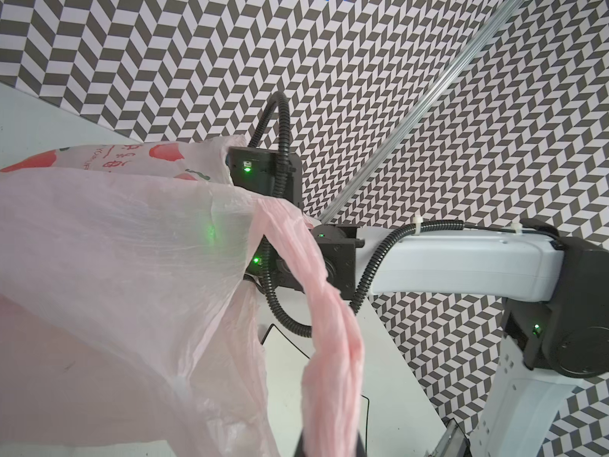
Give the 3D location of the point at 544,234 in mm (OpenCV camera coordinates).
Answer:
(241, 5, 247)

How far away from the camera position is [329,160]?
84.5 cm

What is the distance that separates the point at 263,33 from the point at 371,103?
1.209 ft

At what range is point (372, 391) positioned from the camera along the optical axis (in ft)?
1.615

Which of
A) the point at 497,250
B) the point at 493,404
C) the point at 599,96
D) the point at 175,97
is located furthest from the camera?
the point at 599,96

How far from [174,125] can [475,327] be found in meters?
0.877

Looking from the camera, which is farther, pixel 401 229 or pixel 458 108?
pixel 458 108

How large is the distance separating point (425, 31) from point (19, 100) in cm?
84.1

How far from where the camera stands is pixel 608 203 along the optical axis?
554 mm

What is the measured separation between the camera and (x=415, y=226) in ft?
0.824

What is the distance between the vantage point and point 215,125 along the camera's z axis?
59.7 cm

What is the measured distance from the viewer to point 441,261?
0.789 ft

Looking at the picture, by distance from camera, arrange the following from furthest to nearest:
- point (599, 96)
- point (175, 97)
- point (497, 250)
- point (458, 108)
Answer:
point (458, 108) → point (599, 96) → point (175, 97) → point (497, 250)

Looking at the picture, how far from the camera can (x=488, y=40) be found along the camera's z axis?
76.7cm

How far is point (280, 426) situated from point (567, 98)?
93.5cm

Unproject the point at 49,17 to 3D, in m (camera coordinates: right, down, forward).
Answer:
(-0.362, -0.279, 0.394)

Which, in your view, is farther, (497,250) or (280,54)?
(280,54)

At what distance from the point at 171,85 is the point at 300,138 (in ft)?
1.081

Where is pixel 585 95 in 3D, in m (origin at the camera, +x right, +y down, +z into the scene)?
(0.683, -0.304, 0.612)

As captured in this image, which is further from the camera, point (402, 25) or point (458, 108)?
point (458, 108)

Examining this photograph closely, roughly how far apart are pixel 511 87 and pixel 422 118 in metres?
0.236

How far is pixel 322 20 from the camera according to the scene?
21.52 inches

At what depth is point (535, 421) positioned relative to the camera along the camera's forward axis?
0.270 metres
